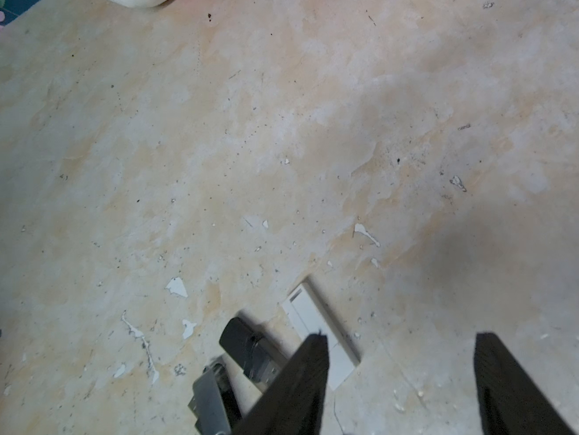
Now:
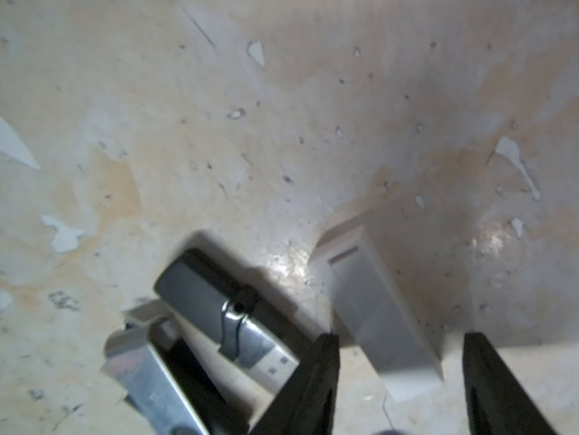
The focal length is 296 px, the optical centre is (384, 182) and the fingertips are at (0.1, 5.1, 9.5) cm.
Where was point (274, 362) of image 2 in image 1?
[269, 373]
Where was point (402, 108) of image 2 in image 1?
[316, 226]
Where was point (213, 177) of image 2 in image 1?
[248, 279]
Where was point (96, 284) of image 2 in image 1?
[195, 354]
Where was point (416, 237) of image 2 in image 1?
[331, 282]
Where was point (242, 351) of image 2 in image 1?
[253, 369]
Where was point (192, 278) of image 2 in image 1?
[234, 329]
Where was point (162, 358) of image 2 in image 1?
[219, 390]
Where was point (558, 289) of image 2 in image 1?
[406, 291]
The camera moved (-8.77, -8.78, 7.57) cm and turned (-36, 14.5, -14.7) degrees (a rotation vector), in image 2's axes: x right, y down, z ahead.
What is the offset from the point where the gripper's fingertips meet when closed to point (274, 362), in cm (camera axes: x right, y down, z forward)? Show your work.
Match in image 1: (269, 373)
Lens distortion: small
Corrected for the turn = (269, 373) rotated by (36, -14.5, 14.7) degrees = (173, 134)
Parallax in y = 134 - 362 = -228 px
Pixels from centre = 134 - 182 = -48 px
Depth = (focal length * move down - pixels from centre * move ahead) / parallax = (296 * (-8.78) - (-48) * 7.57) / (-228) = (-2598.88 - (-363.36)) / (-228) = -2235.52 / (-228) = 9.8 cm
Right of the camera: about -3.7 cm
Down from the camera: about 5.6 cm
Offset = (right, down, depth) - fingertips = (-3.7, 5.6, 9.8) - (0.1, 5.1, 9.5) = (-3.8, 0.5, 0.3) cm
Between the fingers? maybe
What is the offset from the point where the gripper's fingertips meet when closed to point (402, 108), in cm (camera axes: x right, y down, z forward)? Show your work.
Match in image 1: (316, 226)
Lens distortion: small
Corrected for the turn = (316, 226) rotated by (36, -14.5, 14.7) degrees = (228, -15)
Parallax in x = 228 - 402 = -174 px
Pixels from centre = 228 - 384 = -156 px
Depth = (focal length * move right - pixels from centre * move ahead) / parallax = (296 * (-8.77) - (-156) * 7.57) / (-174) = (-2595.92 - (-1180.92)) / (-174) = -1415 / (-174) = 8.1 cm
Right of the camera = (x - centre x) * depth / focal length = (402 - 384) * 8.1 / 296 = 0.5 cm
Down from the camera = (y - centre y) * depth / focal length = (108 - 182) * 8.1 / 296 = -2.0 cm
Offset = (right, down, depth) - fingertips = (0.5, -2.0, 8.1) - (0.1, 5.1, 9.5) = (0.4, -7.1, -1.4) cm
Between the fingers? no
